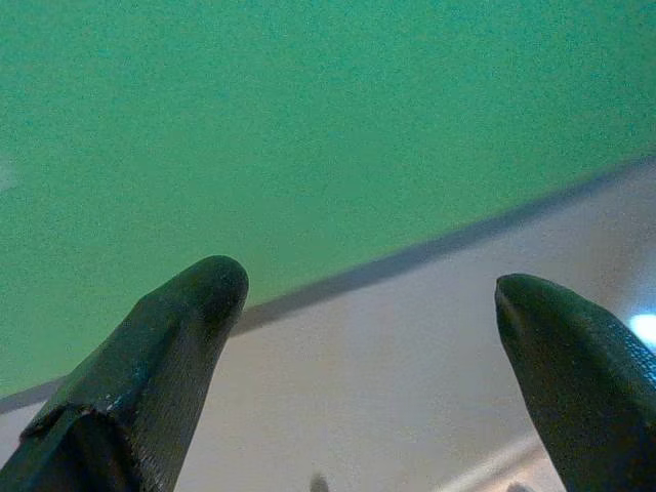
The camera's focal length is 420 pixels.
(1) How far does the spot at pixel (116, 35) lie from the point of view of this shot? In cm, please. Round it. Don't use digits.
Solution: Seventeen centimetres.
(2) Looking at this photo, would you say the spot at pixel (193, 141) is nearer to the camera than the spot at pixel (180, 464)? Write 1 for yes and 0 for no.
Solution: 0
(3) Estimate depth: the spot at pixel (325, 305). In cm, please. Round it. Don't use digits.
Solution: Thirty-two centimetres.
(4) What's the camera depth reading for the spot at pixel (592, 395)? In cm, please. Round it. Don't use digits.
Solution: Seven centimetres.
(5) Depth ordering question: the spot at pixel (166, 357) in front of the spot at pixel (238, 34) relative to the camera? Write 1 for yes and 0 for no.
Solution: 1
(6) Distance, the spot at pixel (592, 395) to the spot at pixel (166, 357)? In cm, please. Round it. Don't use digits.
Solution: Seven centimetres.
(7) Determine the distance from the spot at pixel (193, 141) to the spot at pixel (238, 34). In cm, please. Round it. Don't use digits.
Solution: Five centimetres.
